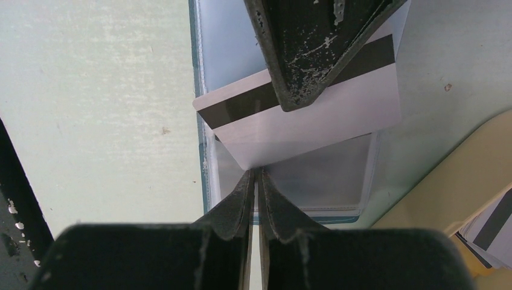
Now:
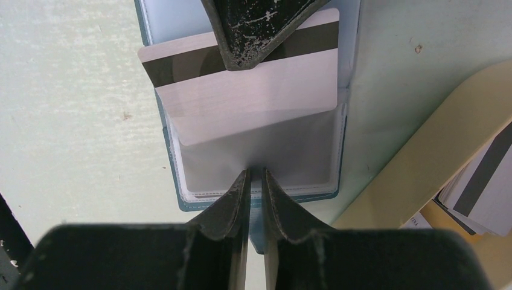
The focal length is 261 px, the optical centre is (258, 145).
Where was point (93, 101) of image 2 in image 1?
[135, 115]
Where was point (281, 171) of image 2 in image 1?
[307, 193]
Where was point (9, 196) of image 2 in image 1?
[43, 198]
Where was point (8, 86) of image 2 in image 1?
[59, 96]
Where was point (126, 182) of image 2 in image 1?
[156, 193]
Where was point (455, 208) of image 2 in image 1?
[475, 242]
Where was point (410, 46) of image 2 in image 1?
[440, 85]
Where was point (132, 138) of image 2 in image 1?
[167, 152]
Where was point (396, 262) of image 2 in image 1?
on the gripper
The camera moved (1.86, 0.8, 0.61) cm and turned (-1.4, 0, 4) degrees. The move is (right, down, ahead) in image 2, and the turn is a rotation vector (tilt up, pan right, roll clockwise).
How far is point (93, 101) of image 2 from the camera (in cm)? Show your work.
In image 1: (135, 115)
Lens distortion: small
With the camera's turn undone = (135, 115) rotated by (1.4, 0, -4) degrees = (133, 117)
Disparity in x = 133 − 93 = 40 px
Pixels from centre = 133 − 258 = -125 px
Depth = (focal length × move right − pixels from centre × move ahead) ÷ disparity = (261 × 1.86 − (-125) × 0.61) ÷ 40 = (485.46 − (-76.25)) ÷ 40 = 561.71 ÷ 40 = 14.0 cm
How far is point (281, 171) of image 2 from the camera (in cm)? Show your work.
In image 1: (307, 193)
Lens distortion: small
With the camera's turn undone = (307, 193) rotated by (1.4, 0, -4) degrees = (310, 183)
Disparity in x = 310 − 281 = 29 px
Pixels from centre = 310 − 258 = 52 px
Depth = (focal length × move right − pixels from centre × move ahead) ÷ disparity = (261 × 1.86 − 52 × 0.61) ÷ 29 = (485.46 − 31.72) ÷ 29 = 453.74 ÷ 29 = 15.6 cm
